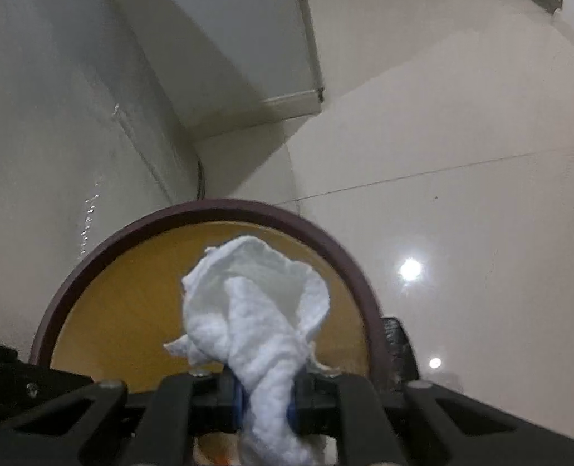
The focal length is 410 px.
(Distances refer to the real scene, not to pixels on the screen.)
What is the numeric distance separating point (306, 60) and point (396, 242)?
53.1 centimetres

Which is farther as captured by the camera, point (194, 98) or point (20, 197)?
point (194, 98)

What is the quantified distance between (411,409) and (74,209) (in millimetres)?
525

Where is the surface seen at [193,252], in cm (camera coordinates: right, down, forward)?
(-7.9, 1.6, 34.4)

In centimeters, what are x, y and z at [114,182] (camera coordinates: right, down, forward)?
(-27.3, -8.3, 61.9)

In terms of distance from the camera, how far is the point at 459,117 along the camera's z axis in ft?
3.468

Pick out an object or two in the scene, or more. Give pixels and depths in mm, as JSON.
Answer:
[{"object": "crumpled white tissue", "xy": [259, 312], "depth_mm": 116}]

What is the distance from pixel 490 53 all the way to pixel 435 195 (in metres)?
0.710

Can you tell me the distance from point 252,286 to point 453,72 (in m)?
1.296

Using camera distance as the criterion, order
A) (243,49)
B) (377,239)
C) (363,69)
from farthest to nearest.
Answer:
(363,69)
(243,49)
(377,239)

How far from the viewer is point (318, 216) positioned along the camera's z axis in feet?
3.108

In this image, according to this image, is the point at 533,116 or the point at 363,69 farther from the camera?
the point at 363,69

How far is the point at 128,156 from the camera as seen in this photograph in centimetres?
68.3

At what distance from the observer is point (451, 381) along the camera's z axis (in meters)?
0.685

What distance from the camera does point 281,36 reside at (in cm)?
96.4

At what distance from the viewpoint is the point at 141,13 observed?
839 mm

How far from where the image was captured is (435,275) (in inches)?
32.00

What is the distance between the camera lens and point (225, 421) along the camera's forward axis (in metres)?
0.087
